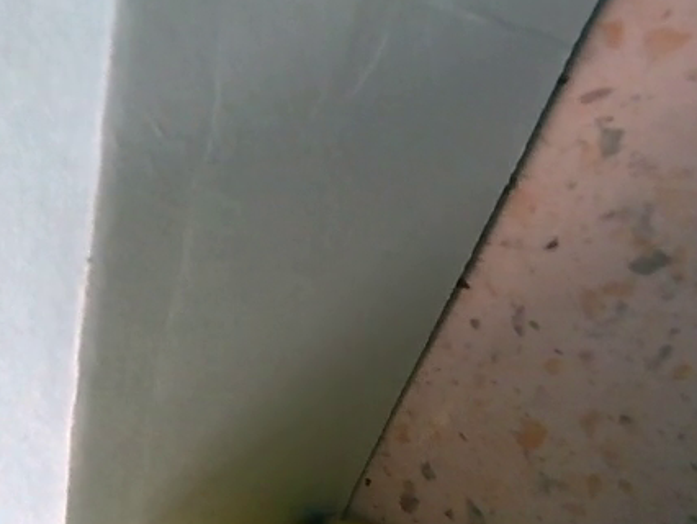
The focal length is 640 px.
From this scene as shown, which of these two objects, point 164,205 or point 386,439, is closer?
point 164,205

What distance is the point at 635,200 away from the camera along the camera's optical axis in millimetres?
61

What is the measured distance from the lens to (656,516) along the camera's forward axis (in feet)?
0.20

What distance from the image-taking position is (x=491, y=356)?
7.2cm

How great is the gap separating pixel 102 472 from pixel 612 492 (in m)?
0.05

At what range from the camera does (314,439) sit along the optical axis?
0.250 ft

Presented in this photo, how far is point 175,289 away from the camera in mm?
55

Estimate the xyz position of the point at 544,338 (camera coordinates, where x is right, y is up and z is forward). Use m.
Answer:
(0.020, -0.008, 0.068)

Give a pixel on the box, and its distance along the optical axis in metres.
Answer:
[267,215], 0.055 metres

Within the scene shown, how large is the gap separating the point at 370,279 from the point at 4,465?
4.8 centimetres

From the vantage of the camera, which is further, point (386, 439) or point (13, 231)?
point (386, 439)

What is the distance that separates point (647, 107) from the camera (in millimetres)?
60

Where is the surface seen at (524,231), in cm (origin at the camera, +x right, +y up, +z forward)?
(1.8, 0.3, 6.8)

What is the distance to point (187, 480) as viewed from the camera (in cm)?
6.7

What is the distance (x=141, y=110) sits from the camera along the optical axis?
0.150ft

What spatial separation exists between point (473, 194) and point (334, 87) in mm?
21

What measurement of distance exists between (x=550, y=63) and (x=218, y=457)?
52 mm
